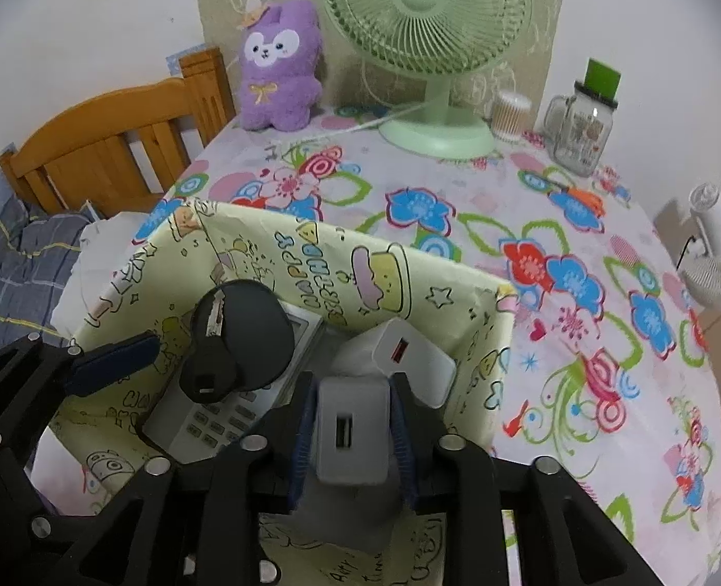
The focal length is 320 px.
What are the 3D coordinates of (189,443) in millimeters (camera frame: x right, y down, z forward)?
(-94, 82, 143)

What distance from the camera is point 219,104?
448 mm

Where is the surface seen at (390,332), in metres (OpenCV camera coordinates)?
(0.014, 0.018, 0.143)

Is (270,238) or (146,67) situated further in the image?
(146,67)

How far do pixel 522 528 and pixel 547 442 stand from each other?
0.493 feet

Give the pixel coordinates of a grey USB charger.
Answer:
(352,426)

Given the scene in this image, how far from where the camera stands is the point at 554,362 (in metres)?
0.210

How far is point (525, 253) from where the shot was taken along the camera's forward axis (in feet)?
0.910

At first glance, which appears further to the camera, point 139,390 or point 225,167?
point 225,167

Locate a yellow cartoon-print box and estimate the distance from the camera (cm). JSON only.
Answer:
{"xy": [333, 279], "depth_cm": 17.2}

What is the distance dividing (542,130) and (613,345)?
43.1 centimetres

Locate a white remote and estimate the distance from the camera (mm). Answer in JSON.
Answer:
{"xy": [209, 424], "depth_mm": 150}

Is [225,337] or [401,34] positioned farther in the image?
[401,34]

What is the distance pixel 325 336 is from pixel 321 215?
0.140 meters

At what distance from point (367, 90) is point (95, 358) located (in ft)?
1.759

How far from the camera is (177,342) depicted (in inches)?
7.30

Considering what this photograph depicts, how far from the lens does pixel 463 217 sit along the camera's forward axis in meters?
0.305

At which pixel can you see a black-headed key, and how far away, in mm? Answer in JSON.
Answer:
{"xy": [209, 377], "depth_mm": 137}

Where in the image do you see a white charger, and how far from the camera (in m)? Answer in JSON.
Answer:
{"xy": [405, 357], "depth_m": 0.142}

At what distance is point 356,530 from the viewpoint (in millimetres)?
143

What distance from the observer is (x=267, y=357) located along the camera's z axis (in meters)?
0.155

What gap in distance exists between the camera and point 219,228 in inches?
6.98
